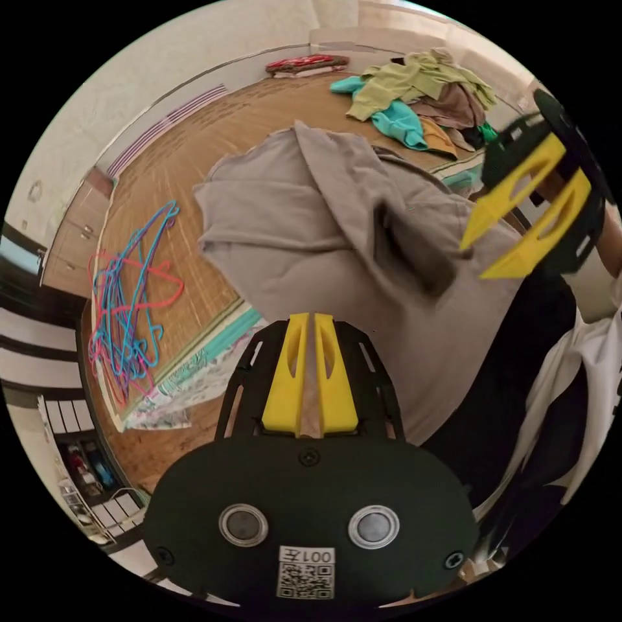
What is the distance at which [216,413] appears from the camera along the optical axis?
0.786 m

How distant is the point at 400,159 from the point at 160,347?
617mm

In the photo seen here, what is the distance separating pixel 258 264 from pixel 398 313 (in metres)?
0.203

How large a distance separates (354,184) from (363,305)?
0.221 meters

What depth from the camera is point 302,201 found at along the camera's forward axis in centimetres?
27.0

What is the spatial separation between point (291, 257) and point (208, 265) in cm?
16.3

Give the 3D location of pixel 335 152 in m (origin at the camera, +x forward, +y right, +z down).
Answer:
(0.299, 0.044, -0.348)

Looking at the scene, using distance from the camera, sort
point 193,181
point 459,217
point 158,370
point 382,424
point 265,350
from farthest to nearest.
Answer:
point 193,181
point 158,370
point 459,217
point 265,350
point 382,424

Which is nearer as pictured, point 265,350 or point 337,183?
point 265,350

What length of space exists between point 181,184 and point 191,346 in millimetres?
510

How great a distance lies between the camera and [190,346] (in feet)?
0.881

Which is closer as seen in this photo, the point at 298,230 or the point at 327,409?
the point at 327,409

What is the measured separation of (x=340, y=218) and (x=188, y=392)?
18.88 inches

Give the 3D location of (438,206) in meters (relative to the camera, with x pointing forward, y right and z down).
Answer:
(0.231, 0.208, -0.181)

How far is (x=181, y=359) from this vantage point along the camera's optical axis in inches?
10.52

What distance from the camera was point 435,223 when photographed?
0.224m

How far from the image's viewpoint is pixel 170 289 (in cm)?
29.7

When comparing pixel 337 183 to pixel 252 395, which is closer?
pixel 252 395

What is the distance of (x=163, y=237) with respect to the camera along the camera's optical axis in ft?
1.101

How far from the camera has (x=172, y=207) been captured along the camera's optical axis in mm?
341

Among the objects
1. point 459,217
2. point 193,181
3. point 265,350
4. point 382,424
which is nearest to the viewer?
point 382,424

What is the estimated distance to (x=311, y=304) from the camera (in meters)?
0.222

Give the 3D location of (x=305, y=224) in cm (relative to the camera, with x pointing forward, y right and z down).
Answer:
(25.6, -1.4, -13.6)
